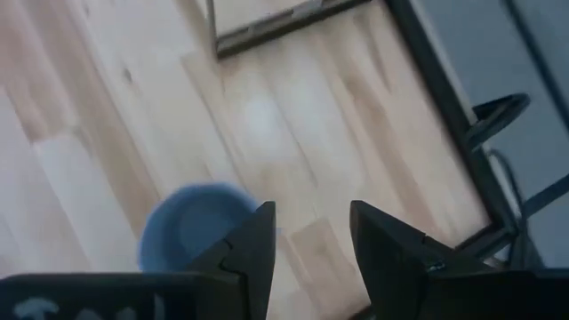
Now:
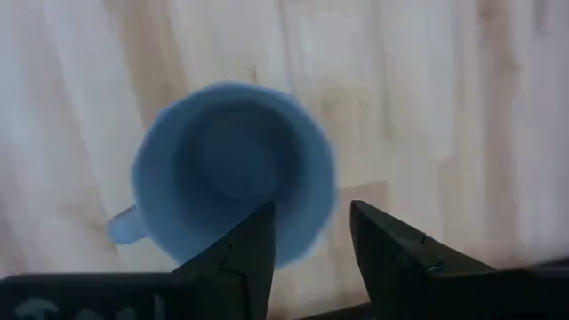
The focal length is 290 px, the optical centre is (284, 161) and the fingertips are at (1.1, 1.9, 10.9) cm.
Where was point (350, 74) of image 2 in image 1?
[275, 150]
